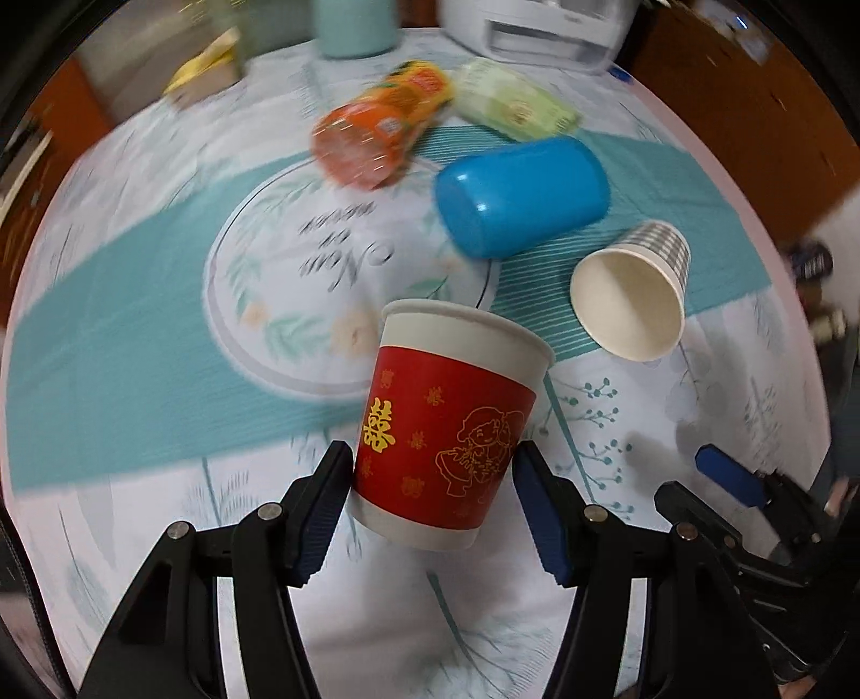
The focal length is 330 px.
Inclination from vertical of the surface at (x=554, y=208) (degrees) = 41
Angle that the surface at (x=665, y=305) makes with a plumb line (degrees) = 17
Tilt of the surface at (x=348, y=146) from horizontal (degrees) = 89
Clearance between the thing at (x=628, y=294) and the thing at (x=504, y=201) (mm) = 21
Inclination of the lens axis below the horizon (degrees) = 71
